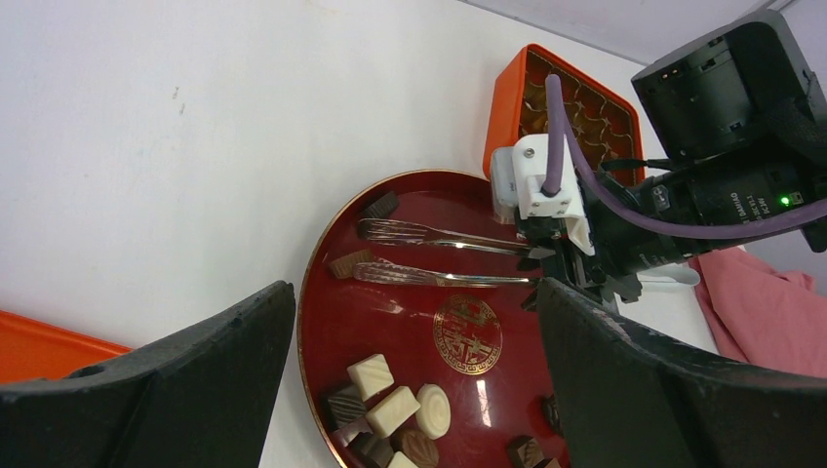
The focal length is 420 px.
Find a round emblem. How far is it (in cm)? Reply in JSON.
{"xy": [466, 324], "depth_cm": 36.8}
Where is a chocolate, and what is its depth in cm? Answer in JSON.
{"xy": [412, 443], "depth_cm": 29.2}
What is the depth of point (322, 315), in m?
0.315
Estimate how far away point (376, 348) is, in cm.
32.4
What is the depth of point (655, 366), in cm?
7.5
